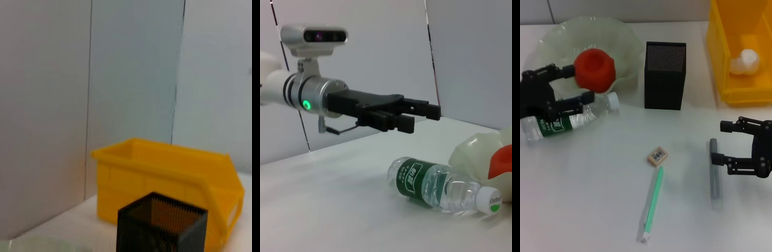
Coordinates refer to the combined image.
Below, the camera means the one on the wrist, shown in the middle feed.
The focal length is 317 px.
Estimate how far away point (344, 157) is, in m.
0.751
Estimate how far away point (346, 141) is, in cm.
90.6
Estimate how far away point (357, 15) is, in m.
0.837
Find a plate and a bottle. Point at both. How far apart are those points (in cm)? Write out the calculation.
Plate: at (480, 149), depth ≈ 54.1 cm
Bottle: at (443, 186), depth ≈ 41.9 cm
Gap across the image ≈ 8.9 cm
Depth gap = 54.1 - 41.9 = 12.2 cm
Distance = sqrt(gap across the image^2 + depth gap^2) = sqrt(8.9^2 + 12.2^2) = 15.1 cm
